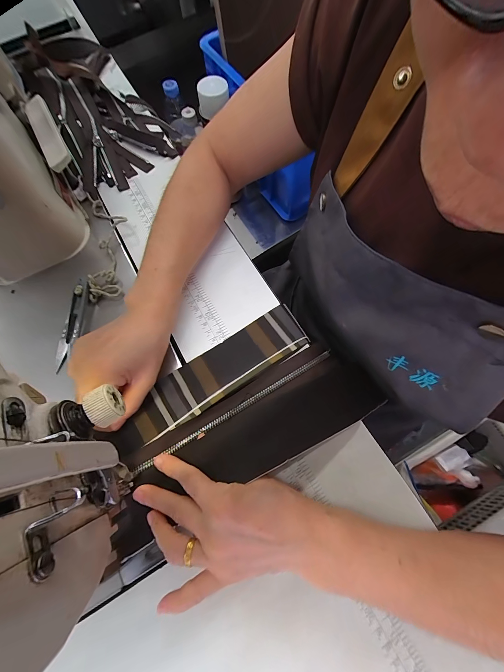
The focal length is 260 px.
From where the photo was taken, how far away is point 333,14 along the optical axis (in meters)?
0.178

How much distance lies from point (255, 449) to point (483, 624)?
0.562 feet

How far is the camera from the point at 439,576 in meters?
0.169

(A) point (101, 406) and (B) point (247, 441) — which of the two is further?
(B) point (247, 441)

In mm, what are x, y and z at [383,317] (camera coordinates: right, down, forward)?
(105, -15, 208)

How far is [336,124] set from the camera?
210 millimetres

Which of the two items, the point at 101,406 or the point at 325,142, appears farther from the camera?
the point at 325,142

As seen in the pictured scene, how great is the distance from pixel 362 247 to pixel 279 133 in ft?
0.545

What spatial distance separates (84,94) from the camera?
14.58 inches

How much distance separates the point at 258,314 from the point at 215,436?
0.427 feet

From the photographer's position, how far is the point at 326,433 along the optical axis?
23.0 cm

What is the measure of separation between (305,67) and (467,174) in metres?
0.209

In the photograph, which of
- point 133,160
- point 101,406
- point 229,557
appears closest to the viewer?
point 101,406

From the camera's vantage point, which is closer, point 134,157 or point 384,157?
point 384,157

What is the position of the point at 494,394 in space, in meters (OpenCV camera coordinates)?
(0.164, 0.040, 0.177)

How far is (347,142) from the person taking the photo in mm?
210

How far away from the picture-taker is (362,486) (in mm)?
231

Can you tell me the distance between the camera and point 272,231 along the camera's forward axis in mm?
623

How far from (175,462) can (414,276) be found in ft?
0.751

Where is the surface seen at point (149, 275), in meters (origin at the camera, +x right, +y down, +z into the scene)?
(-0.098, -0.058, 0.251)

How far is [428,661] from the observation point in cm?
18.9

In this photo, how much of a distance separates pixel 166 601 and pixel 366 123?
1.210ft

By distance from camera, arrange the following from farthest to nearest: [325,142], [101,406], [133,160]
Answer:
[133,160], [325,142], [101,406]
